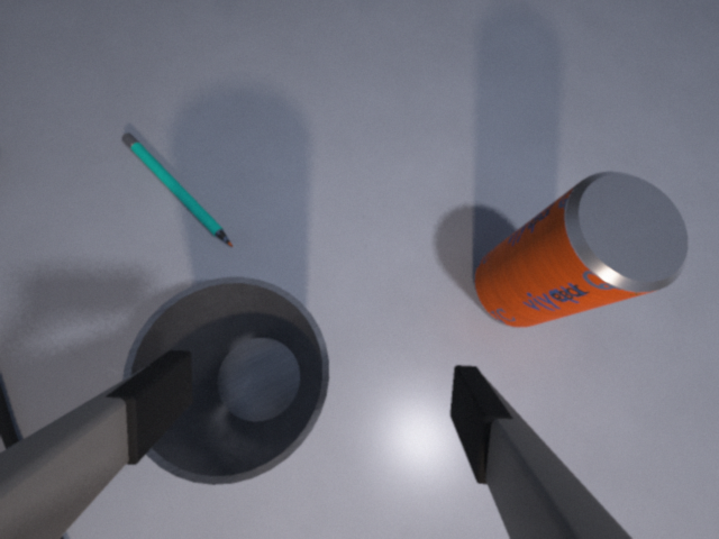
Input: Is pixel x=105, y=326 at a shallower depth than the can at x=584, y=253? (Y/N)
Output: N
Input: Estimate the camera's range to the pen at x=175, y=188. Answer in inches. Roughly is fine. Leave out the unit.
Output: 11
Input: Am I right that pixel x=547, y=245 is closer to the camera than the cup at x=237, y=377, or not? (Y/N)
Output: Y
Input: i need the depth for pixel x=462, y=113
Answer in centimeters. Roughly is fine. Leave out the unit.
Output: 35
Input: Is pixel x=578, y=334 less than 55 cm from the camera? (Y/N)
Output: Y
